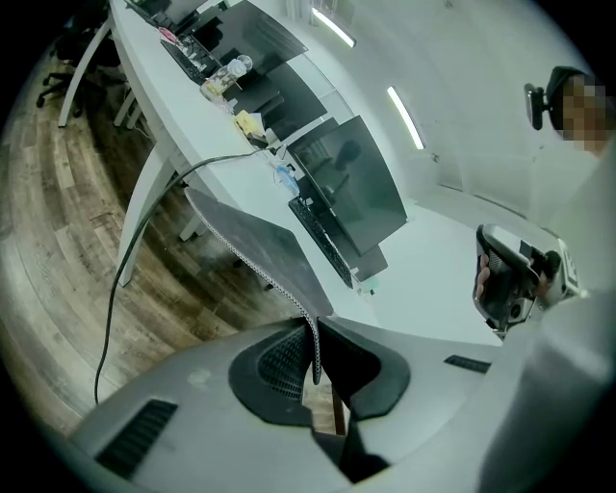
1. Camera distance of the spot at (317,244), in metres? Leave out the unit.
0.530
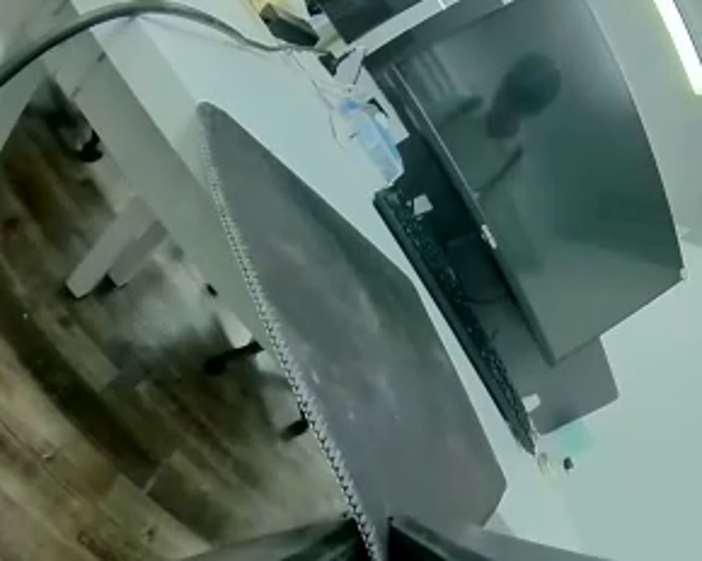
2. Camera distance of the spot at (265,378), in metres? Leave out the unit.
1.249
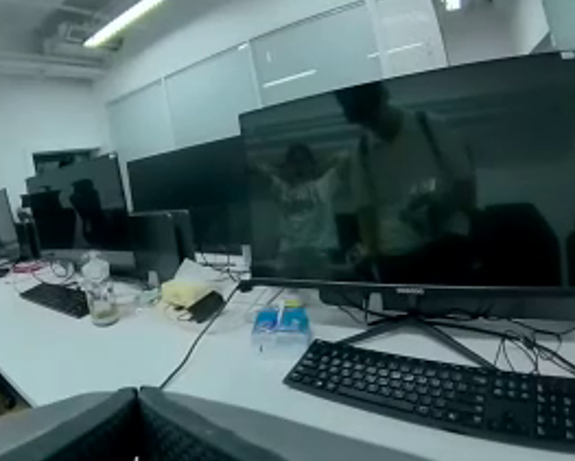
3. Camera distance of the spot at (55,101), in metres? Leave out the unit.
3.417
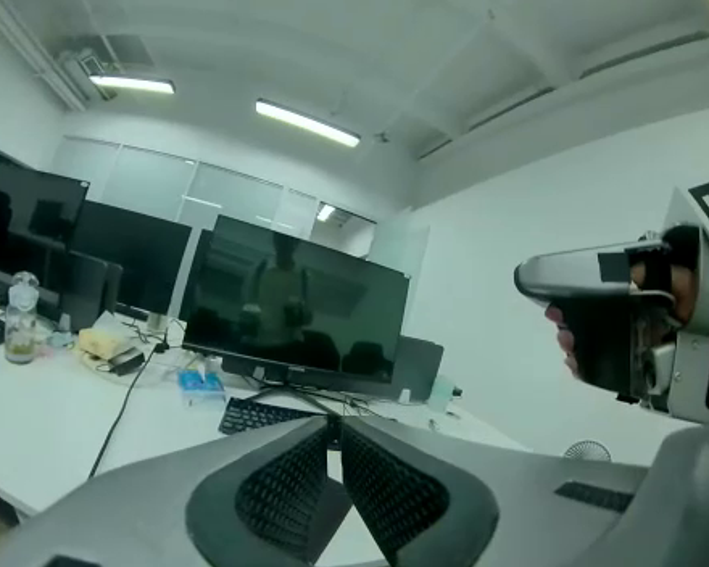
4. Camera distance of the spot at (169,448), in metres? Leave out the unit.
0.289
